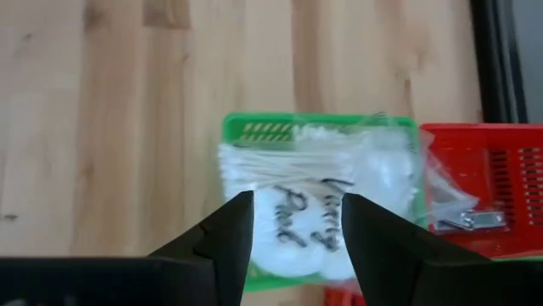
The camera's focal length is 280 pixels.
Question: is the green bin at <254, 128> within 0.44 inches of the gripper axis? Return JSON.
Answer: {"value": false}

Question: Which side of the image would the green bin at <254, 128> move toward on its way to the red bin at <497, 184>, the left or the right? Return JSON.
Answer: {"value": "right"}

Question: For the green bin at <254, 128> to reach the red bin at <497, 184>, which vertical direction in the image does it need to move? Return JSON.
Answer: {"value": "down"}

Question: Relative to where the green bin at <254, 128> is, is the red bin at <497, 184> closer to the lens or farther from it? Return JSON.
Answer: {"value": "farther"}

